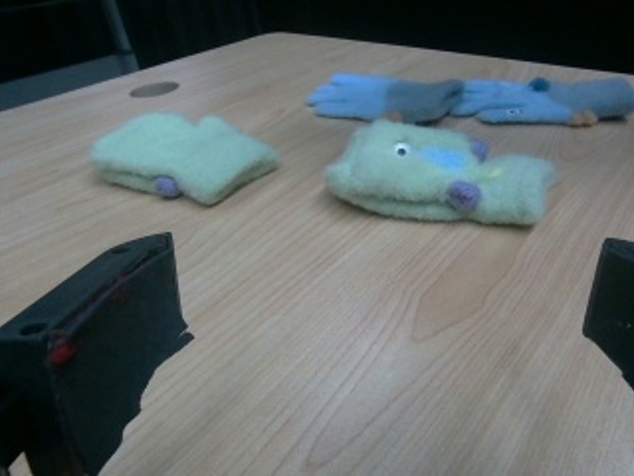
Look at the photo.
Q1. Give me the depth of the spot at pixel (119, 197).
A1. 27.3cm

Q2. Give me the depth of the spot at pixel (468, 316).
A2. 16.7cm

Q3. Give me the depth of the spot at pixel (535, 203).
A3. 20.1cm

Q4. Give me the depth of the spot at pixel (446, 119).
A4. 32.2cm

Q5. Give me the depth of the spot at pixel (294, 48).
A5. 55.3cm

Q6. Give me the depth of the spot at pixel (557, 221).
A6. 20.9cm

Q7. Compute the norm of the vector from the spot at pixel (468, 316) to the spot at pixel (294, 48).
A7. 48.2cm

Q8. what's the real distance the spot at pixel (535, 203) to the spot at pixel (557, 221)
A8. 2.0cm

